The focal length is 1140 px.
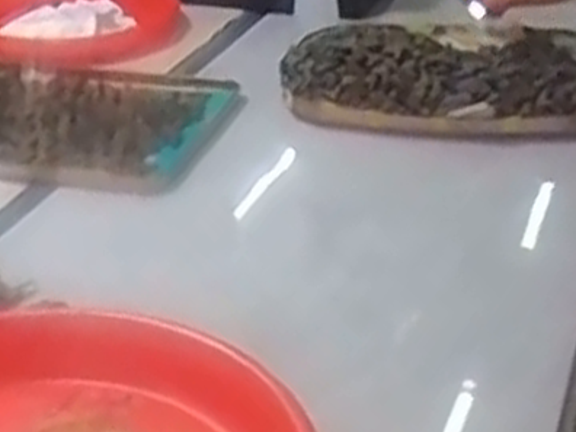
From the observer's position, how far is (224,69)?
1.10 metres

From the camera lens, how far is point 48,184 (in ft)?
2.93

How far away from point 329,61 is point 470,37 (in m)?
0.19

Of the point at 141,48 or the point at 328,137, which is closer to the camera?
the point at 328,137

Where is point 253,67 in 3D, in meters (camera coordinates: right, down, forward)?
(-0.032, -0.140, 1.075)

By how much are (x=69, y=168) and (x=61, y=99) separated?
0.13 metres

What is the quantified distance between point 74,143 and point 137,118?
65mm

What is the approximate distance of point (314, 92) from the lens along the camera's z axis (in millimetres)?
995

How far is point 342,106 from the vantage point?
977mm

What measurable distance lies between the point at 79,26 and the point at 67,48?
3.2 centimetres

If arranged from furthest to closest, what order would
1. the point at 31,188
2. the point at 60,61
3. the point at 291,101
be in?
the point at 60,61 > the point at 291,101 > the point at 31,188

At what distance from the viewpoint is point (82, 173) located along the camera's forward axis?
2.986ft

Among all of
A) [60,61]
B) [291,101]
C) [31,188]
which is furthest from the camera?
[60,61]

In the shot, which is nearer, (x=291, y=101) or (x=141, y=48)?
(x=291, y=101)

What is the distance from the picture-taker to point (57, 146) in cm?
95.2

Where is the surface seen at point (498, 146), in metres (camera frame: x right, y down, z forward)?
(0.173, -0.058, 0.944)

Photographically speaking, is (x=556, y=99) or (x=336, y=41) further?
(x=336, y=41)

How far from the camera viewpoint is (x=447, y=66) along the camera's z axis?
986mm

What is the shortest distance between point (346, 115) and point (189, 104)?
0.15 metres

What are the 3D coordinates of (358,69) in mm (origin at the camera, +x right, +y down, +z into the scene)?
(62, -130, 1006)

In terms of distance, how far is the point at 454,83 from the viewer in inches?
38.20

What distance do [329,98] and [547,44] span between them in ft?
0.93

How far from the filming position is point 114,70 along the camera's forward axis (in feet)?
3.60
